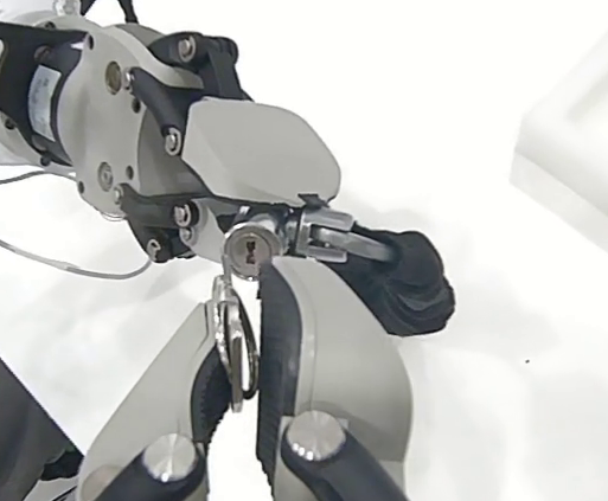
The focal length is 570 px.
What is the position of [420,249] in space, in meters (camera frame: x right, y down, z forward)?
(0.040, 0.000, 0.212)

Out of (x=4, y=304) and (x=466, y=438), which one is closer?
(x=466, y=438)

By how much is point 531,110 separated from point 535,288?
0.424 feet

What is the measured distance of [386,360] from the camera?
3.65 inches

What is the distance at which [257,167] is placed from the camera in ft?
0.60

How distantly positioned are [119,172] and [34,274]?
37.5cm

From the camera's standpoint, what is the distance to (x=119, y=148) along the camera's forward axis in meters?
0.22

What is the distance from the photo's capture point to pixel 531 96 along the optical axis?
1.535 feet

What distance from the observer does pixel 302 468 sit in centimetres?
7.8

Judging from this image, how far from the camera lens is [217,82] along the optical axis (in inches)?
8.07

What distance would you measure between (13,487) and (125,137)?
611mm

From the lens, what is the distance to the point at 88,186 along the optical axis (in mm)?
243

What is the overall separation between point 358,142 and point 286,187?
322 mm

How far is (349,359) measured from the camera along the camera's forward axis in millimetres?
90

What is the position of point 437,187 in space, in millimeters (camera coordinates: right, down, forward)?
(102, -49, 469)

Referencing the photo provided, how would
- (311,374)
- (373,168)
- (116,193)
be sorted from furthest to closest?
(373,168) → (116,193) → (311,374)

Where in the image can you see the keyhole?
(249, 250)

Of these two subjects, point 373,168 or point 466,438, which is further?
point 373,168

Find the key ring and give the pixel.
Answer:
[228, 345]
